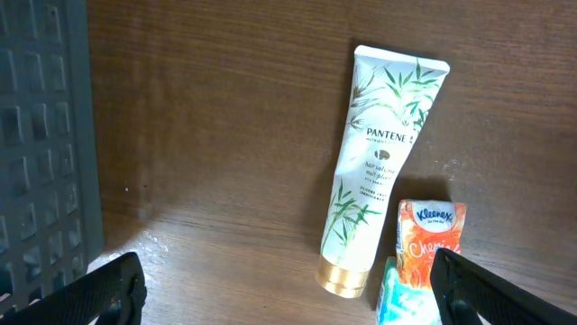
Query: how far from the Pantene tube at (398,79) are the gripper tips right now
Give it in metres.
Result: 0.19m.
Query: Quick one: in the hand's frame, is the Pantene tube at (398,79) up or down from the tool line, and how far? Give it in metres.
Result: Up: 0.03m.
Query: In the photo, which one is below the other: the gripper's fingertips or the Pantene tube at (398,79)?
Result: The gripper's fingertips.
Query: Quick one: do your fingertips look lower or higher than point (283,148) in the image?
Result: Lower.
